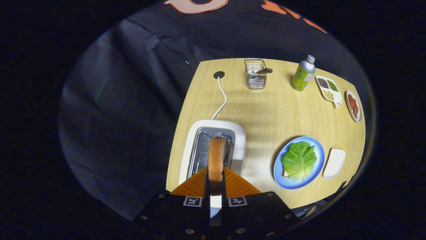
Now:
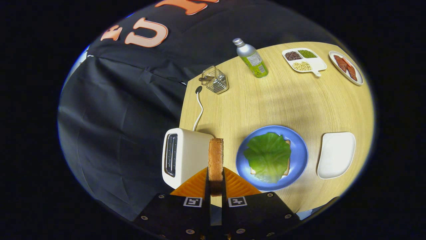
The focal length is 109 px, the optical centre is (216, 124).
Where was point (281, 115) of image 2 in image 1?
[310, 129]
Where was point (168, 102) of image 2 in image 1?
[162, 78]
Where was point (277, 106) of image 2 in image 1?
[308, 121]
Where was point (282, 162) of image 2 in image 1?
[309, 166]
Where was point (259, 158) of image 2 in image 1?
[296, 162]
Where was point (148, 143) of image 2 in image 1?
[127, 126]
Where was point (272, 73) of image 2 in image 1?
[306, 90]
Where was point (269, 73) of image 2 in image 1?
[304, 90]
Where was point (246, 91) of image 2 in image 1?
[284, 97]
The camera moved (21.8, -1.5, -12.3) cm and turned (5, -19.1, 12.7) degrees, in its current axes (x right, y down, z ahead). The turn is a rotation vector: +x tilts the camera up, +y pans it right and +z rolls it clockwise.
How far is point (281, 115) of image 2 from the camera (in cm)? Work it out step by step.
Same point in image 1: (310, 129)
Lens distortion: too large to triangulate
Estimated depth ≈ 28.0 cm
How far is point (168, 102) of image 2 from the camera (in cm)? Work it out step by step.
Same point in image 1: (162, 78)
Lens distortion: too large to triangulate
Estimated depth ≈ 91.1 cm
